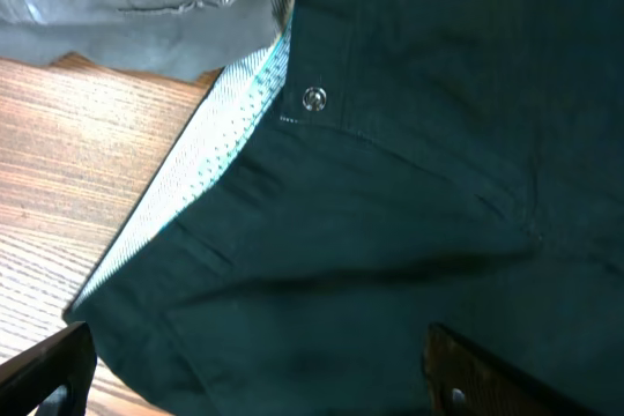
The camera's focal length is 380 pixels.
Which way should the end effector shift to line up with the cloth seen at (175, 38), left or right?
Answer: Left
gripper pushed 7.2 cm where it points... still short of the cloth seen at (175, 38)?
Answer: Yes
